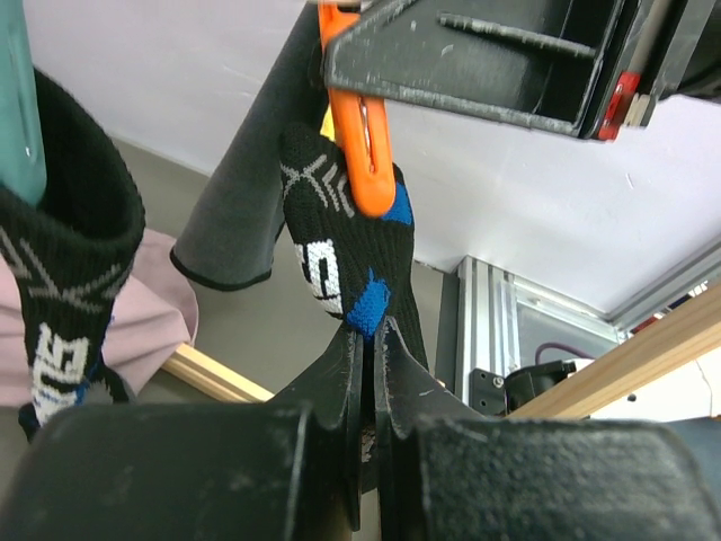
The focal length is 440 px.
orange clip pixel: <363, 148>
black sock position in the image: <339, 249>
the teal clip z-depth: 9.0 cm
